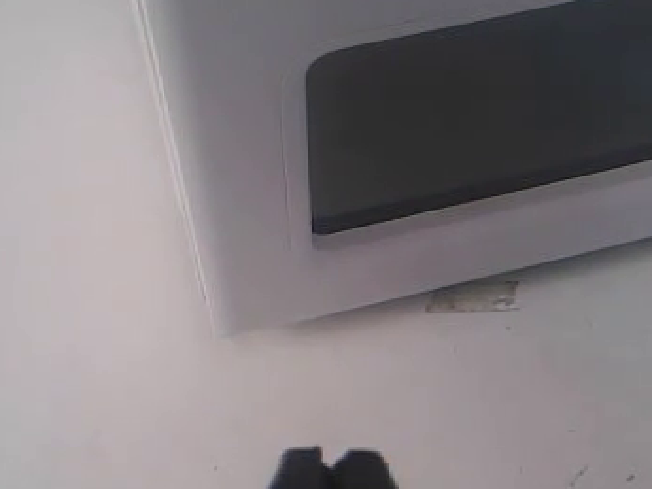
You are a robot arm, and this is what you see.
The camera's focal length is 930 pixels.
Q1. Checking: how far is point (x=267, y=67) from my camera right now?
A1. 0.338 m.

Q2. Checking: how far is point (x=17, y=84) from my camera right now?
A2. 0.632 m.

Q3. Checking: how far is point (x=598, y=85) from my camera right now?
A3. 0.426 m.

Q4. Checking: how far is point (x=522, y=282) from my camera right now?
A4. 0.532 m.

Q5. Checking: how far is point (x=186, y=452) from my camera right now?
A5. 0.464 m.

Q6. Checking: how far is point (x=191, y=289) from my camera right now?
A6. 0.526 m.

